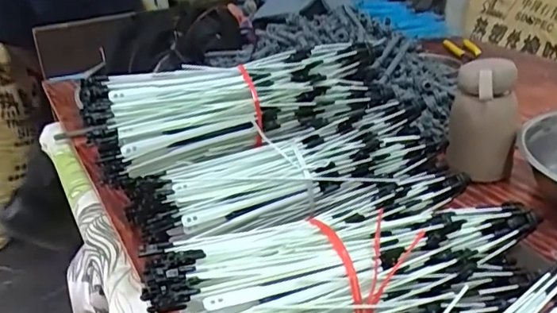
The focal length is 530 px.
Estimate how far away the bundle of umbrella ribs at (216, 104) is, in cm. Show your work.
Edges: (77, 102), (373, 58)
True size ≈ 31.5 cm
Size in pixels = √((373 - 77)² + (102 - 58)²) = 299 px
Distance = focal length × true size / size in pixels = 530 × 31.5 / 299 = 55.8 cm
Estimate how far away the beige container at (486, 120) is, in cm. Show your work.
Edges: (491, 57), (476, 182)
True size ≈ 15.4 cm
Size in pixels = √((491 - 476)² + (182 - 57)²) = 126 px
Distance = focal length × true size / size in pixels = 530 × 15.4 / 126 = 64.8 cm
